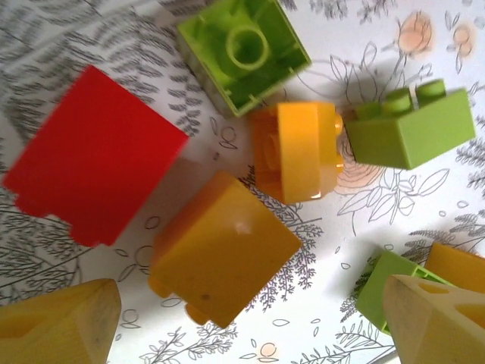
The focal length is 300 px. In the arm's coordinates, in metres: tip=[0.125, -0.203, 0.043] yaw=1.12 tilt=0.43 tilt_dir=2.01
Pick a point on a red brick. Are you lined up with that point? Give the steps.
Red brick: pixel (95, 155)
Spot straight below the gripper: (250, 290)
Offset right in the image ≈ -0.042 m
Offset up in the image ≈ 0.043 m
Image right, in the arm's axes = (cos(yaw), sin(yaw)) = (cos(1.12), sin(1.12)) = (0.436, 0.900)
Image up, in the arm's axes = (-sin(yaw), cos(yaw)) = (-0.900, 0.436)
Move = offset right · image right + offset up · image up = -0.042 · (0.436, 0.900) + 0.043 · (-0.900, 0.436) = (-0.057, -0.019) m
Target = tip + move = (0.125, -0.203) + (-0.057, -0.019) = (0.068, -0.222) m
Length of the move = √((-0.057)² + (-0.019)²) = 0.060 m
Lined up (within 0.02 m)? 0.060 ≥ 0.02, so no
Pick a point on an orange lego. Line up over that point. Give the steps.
Orange lego: pixel (223, 254)
Spot straight below the gripper: (250, 290)
Offset right in the image ≈ -0.008 m
Offset up in the image ≈ 0.013 m
Image right, in the arm's axes = (cos(yaw), sin(yaw)) = (cos(1.12), sin(1.12)) = (0.436, 0.900)
Image up, in the arm's axes = (-sin(yaw), cos(yaw)) = (-0.900, 0.436)
Move = offset right · image right + offset up · image up = -0.008 · (0.436, 0.900) + 0.013 · (-0.900, 0.436) = (-0.015, -0.002) m
Target = tip + move = (0.125, -0.203) + (-0.015, -0.002) = (0.110, -0.205) m
Length of the move = √((-0.015)² + (-0.002)²) = 0.015 m
Lined up already (within 0.02 m)? 0.015 < 0.02, so yes
